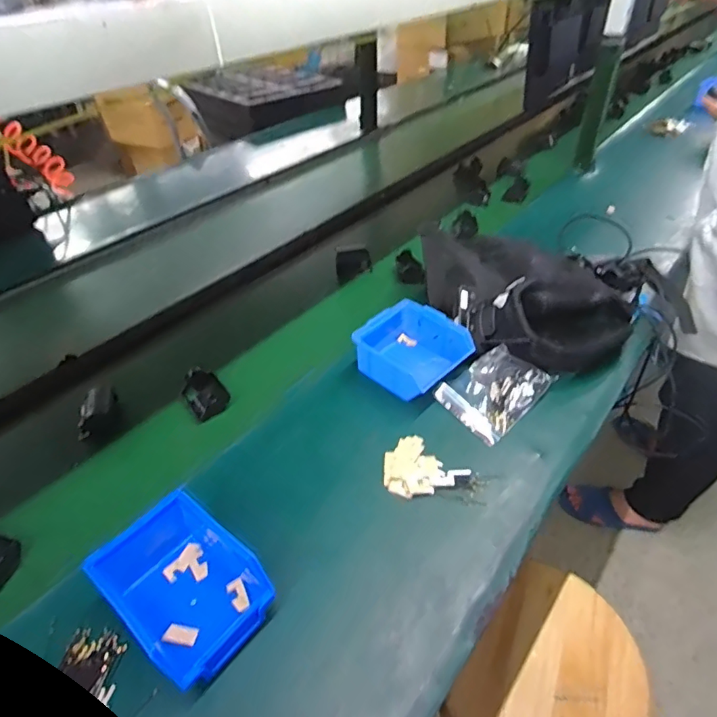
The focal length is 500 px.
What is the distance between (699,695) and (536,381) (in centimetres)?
89.4

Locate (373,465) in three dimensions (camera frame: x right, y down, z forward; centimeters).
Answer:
(1.8, 13.1, 60.8)

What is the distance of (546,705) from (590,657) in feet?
0.32

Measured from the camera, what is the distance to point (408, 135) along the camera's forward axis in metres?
1.70

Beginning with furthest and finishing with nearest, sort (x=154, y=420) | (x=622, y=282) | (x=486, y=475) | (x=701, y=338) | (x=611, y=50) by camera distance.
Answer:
(x=611, y=50) > (x=701, y=338) > (x=622, y=282) > (x=154, y=420) > (x=486, y=475)

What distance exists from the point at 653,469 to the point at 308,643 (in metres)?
1.20

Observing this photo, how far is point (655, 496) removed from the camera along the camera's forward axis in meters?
1.34

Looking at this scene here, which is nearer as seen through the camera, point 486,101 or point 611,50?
point 611,50

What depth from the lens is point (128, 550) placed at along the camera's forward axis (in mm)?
465

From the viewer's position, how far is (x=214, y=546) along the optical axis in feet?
1.70

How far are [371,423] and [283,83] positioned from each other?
1.76 metres

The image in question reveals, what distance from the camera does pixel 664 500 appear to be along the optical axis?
4.412 feet

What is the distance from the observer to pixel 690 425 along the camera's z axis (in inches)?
37.08

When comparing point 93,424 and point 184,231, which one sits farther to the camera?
point 184,231

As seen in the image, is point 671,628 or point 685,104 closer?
point 671,628

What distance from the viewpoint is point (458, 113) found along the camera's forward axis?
1897mm

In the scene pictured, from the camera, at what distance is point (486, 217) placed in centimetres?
113.5

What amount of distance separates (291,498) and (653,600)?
1143 millimetres

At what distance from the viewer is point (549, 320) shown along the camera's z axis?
805 mm

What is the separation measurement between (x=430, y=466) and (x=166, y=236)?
0.85 metres

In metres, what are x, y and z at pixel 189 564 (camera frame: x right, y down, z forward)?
(-0.169, 0.206, 0.498)

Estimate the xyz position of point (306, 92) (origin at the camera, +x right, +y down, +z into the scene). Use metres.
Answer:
(-0.204, -1.035, 1.940)

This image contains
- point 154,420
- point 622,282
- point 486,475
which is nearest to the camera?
point 486,475
